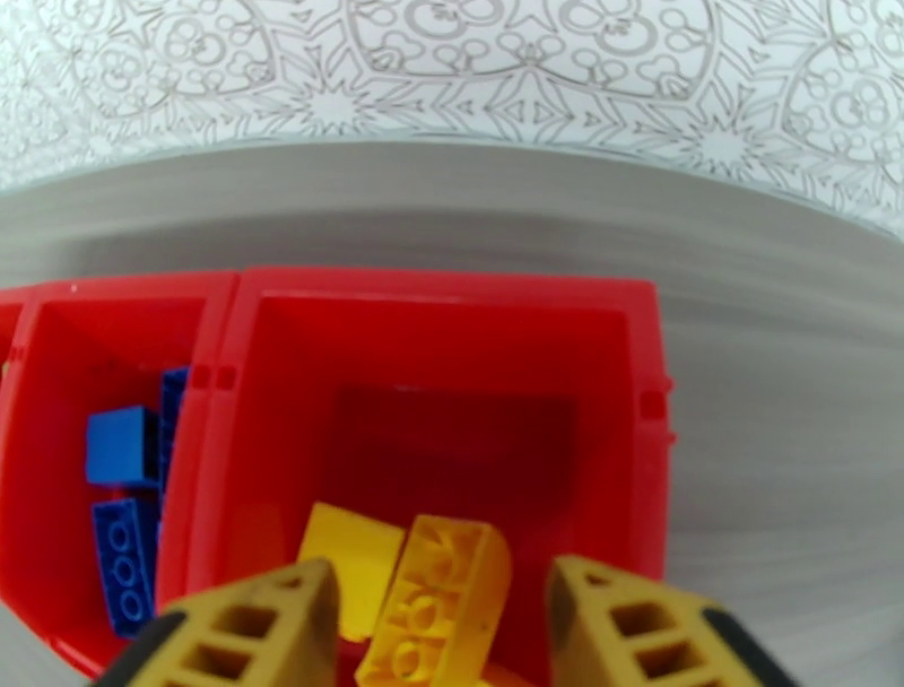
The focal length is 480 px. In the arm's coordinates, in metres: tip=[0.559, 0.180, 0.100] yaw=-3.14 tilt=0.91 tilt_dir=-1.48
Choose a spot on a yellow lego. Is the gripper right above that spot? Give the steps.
Yellow lego: at (437, 624)
Spot straight below the gripper: (472, 571)
Gap right in the image ≈ -0.011 m
Gap up in the image ≈ -0.018 m
Image right, in the arm's axes = (cos(yaw), sin(yaw)) = (cos(-3.14), sin(-3.14)) = (-1.000, -0.002)
Image up, in the arm's axes = (-sin(yaw), cos(yaw)) = (0.002, -1.000)
Move = gap right · image right + gap up · image up = -0.011 · (-1.000, -0.002) + (-0.018) · (0.002, -1.000) = (0.011, 0.018) m
New position = tip + move = (0.559, 0.180) + (0.011, 0.018) = (0.570, 0.198) m
Length of the move = √(0.011² + 0.018²) = 0.021 m
Lined up (within 0.02 m)? 0.021 ≥ 0.02, so no
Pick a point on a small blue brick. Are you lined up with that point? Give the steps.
Small blue brick: at (123, 440)
Spot straight below the gripper: (472, 571)
Gap right in the image ≈ -0.146 m
Gap up in the image ≈ 0.038 m
Image right, in the arm's axes = (cos(yaw), sin(yaw)) = (cos(-3.14), sin(-3.14)) = (-1.000, -0.002)
Image up, in the arm's axes = (-sin(yaw), cos(yaw)) = (0.002, -1.000)
Move = gap right · image right + gap up · image up = -0.146 · (-1.000, -0.002) + 0.038 · (0.002, -1.000) = (0.146, -0.038) m
New position = tip + move = (0.559, 0.180) + (0.146, -0.038) = (0.705, 0.142) m
Length of the move = √(0.146² + (-0.038)²) = 0.151 m
Lined up (within 0.02 m)? 0.151 ≥ 0.02, so no
